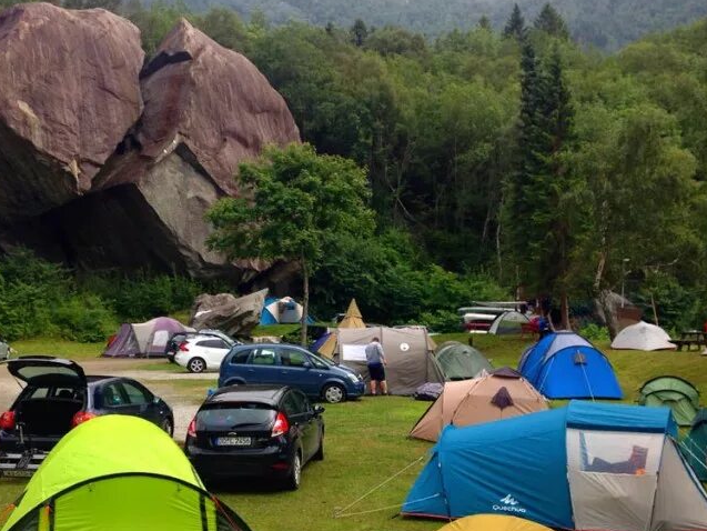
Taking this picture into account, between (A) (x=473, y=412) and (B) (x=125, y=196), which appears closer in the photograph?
(A) (x=473, y=412)

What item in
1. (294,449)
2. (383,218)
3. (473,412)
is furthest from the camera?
(383,218)

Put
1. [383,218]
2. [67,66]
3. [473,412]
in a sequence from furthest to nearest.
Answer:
1. [383,218]
2. [67,66]
3. [473,412]

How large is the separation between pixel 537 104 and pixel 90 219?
25.6 m

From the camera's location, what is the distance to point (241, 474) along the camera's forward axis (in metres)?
12.3

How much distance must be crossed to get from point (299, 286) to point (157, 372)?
24120 millimetres

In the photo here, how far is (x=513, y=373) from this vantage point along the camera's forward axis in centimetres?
1714

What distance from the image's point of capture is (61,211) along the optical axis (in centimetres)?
5152

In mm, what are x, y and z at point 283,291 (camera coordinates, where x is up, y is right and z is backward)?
(-1622, -4345, -55112)

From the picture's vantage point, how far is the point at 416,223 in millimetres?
68867

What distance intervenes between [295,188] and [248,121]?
16.3 meters

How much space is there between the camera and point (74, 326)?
47.8 m

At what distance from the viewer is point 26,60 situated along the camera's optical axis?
44.7 metres

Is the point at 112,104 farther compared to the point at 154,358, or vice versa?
the point at 112,104

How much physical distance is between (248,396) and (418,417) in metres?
8.50

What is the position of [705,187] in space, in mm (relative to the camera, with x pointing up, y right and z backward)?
(2921, 13273, -34729)

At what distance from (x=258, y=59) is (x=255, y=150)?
59.6ft

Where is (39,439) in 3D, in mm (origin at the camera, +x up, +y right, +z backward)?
(-2566, -4652, -12868)

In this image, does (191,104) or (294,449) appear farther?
(191,104)

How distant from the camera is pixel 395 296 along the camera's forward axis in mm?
55288

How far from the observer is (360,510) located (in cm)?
1175

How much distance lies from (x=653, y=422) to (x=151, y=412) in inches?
317

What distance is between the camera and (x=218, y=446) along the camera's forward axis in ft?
40.7
